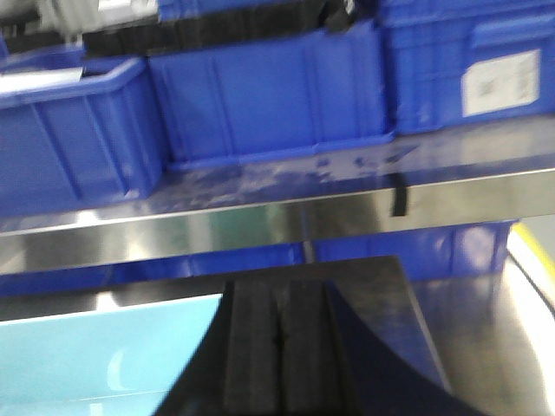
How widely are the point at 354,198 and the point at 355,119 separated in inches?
7.38

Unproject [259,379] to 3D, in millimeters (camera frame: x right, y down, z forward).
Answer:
(-3, 35, 82)

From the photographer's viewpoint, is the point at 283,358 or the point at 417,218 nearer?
the point at 283,358

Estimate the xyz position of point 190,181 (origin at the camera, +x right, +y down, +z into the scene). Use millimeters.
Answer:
(-123, -18, 616)

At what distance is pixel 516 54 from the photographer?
0.602m

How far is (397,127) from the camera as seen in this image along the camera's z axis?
64.9 centimetres

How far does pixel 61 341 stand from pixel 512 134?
1.916 feet

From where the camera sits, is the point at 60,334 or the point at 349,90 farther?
the point at 349,90

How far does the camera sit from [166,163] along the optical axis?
26.01 inches

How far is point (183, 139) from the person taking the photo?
654mm

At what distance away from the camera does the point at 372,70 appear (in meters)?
0.611

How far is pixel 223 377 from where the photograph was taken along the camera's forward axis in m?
0.083

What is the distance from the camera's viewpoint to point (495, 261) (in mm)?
1068

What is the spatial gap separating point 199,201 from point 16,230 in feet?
0.755

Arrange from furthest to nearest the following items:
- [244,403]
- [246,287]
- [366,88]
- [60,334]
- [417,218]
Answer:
[366,88] > [417,218] > [60,334] > [246,287] > [244,403]

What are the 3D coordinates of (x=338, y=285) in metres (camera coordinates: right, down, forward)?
(0.075, 0.110, 0.517)

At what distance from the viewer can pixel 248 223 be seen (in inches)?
19.98

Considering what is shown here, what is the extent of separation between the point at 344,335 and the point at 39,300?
61.2cm

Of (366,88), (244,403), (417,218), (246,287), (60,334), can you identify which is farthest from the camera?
(366,88)

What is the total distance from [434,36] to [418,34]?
0.070 ft

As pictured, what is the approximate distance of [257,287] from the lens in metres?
0.114

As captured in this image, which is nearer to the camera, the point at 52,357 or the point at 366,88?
the point at 52,357

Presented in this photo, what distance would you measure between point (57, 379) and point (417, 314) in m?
0.356
